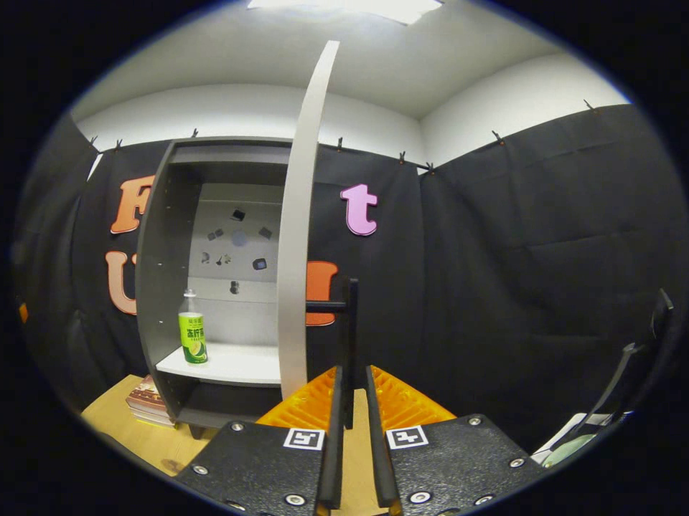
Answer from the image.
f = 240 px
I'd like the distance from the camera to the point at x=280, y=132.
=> ~1489 mm.
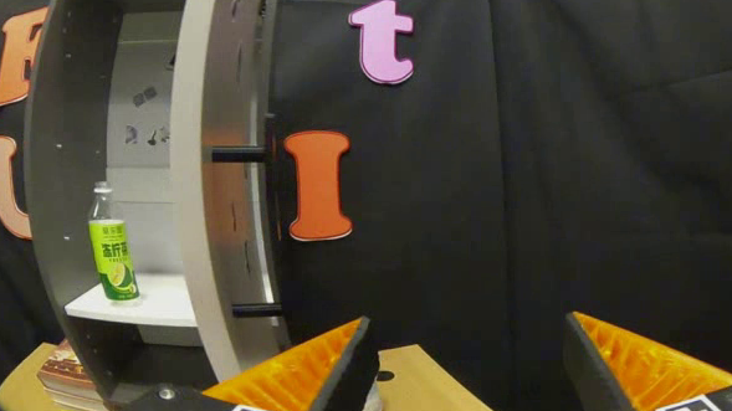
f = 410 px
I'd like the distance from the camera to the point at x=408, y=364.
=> ~943 mm.
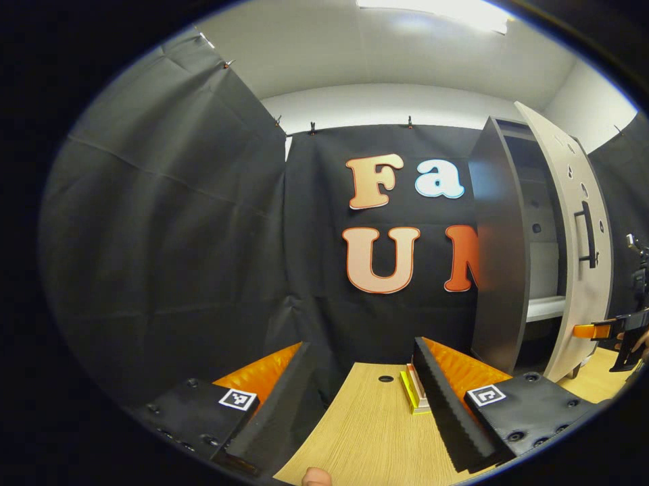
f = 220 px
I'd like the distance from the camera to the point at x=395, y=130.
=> ~1021 mm.
